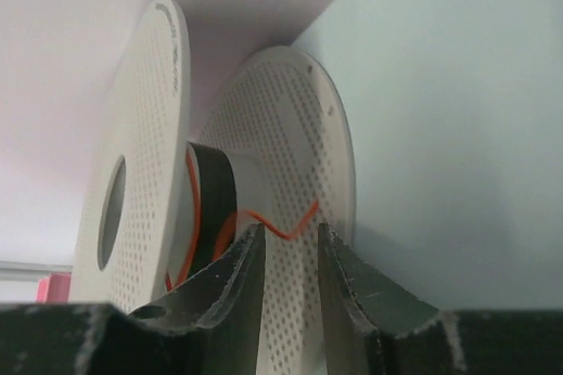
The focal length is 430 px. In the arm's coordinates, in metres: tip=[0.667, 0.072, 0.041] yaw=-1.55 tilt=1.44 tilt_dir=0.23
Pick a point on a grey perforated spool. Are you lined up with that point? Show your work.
Grey perforated spool: at (279, 115)
Where the gripper would land if lowered vertically: (291, 233)
Offset right in the image ≈ -0.031 m
Offset up in the image ≈ 0.074 m
Image right, in the arm's axes = (cos(yaw), sin(yaw)) = (cos(-1.55), sin(-1.55)) = (0.021, -1.000)
Image up, in the arm's axes = (-sin(yaw), cos(yaw)) = (1.000, 0.021)
Move = offset right × image right + offset up × image up = -0.031 × (0.021, -1.000) + 0.074 × (1.000, 0.021) = (0.073, 0.033) m
Target = tip + move = (0.667, 0.072) + (0.073, 0.033) = (0.740, 0.105) m
Length of the move = √(0.073² + 0.033²) = 0.080 m
Lined up (within 0.02 m)? 0.080 ≥ 0.02, so no
